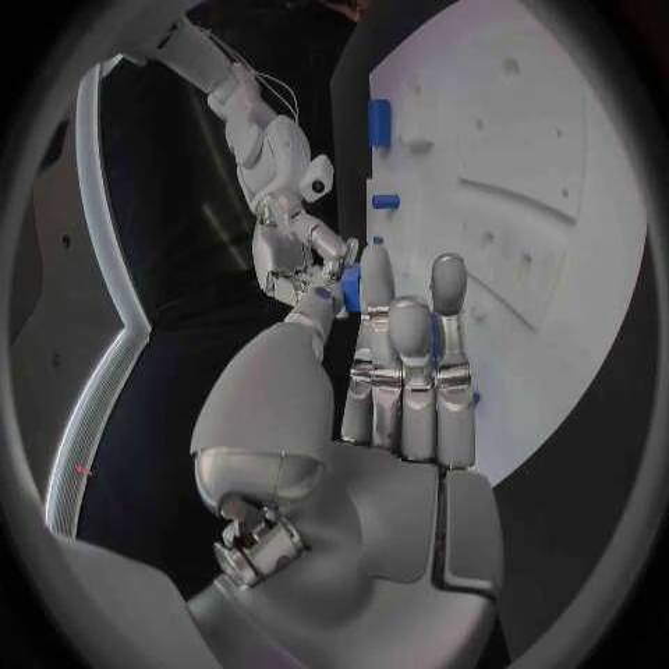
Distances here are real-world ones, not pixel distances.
Q: Report the point-to-point distance between the spot at (463, 213) and the spot at (466, 172).
A: approximately 3.2 centimeters
Q: How far away from the viewer does the spot at (480, 257) sit?
A: approximately 12.8 centimeters
Q: I need to know: is the spot at (463, 213) over 6 centimeters from the camera? Answer yes or no.
A: yes
Q: Compute the depth of the spot at (453, 225) in camera coordinates.
A: approximately 15.2 centimeters
Q: Please estimate how far the spot at (480, 257) lies from the spot at (374, 158).
A: approximately 26.0 centimeters
Q: I need the actual distance from the spot at (411, 251) to the spot at (395, 173), not the on-screen one.
A: approximately 10.3 centimeters
Q: Taking 30 centimeters as the threshold, is the spot at (466, 172) beyond it from the camera? Answer yes or no.
A: no
Q: Would you say the spot at (395, 173) or the spot at (374, 158) is farther from the camera?
A: the spot at (374, 158)
